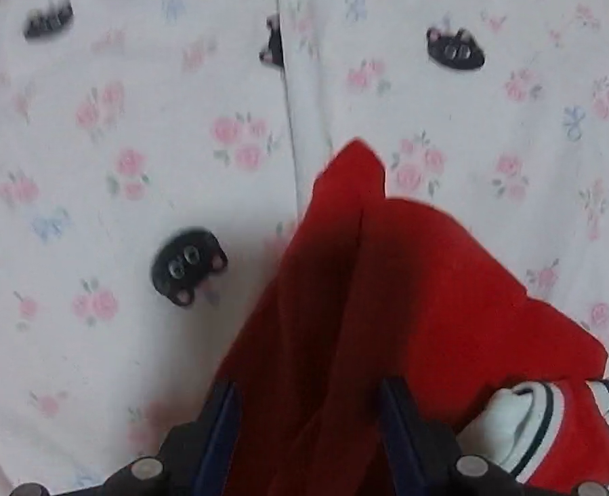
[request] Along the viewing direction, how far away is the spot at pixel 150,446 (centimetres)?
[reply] Close to 15.0 cm.
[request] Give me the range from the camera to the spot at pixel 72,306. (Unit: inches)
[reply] I'd estimate 6.2 in.
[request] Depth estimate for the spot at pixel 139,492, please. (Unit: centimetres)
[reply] Approximately 6.5 cm.
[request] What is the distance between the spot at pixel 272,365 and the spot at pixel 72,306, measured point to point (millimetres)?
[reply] roughly 91 mm
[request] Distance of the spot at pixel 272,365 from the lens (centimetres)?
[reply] 13.9 cm or so.
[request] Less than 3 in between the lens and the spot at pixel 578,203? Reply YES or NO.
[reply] NO.
